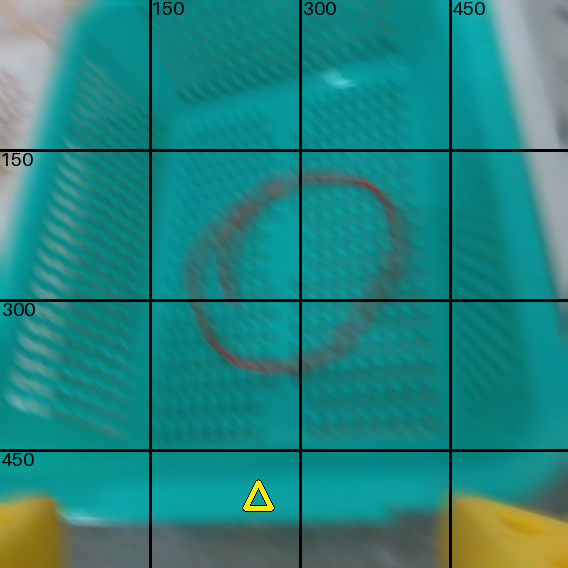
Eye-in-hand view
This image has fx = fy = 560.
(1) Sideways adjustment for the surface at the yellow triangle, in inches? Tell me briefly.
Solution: Close to 0.1 in to the right.
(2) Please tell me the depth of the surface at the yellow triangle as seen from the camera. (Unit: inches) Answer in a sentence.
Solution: The depth is 8.0 in.
